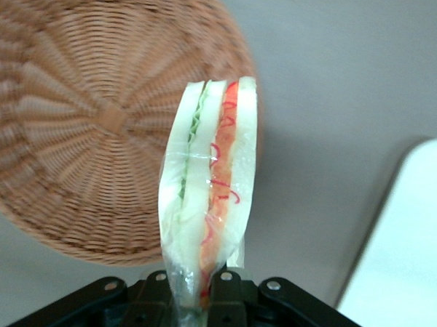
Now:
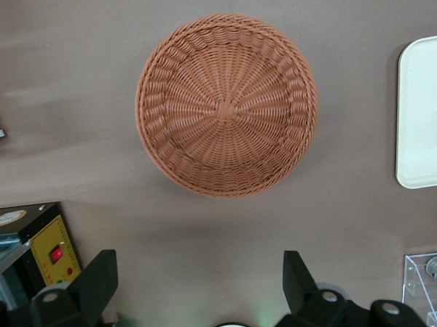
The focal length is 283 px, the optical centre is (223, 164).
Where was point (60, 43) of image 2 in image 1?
out of view
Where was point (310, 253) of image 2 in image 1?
out of view
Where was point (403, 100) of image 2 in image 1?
[387, 217]
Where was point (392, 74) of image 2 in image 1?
[388, 173]
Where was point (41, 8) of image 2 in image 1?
out of view
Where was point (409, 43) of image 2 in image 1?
[428, 138]
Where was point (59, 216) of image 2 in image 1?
out of view
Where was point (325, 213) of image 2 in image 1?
hidden
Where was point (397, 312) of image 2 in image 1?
on the gripper
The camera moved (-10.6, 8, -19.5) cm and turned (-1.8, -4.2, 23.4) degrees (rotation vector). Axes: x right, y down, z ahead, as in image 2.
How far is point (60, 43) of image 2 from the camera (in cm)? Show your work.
Same point in image 1: out of view, so can't triangulate
Depth by eye ≈ 47.9 cm
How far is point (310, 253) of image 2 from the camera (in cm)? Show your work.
Same point in image 1: out of view, so can't triangulate
Depth by eye ≈ 59.7 cm
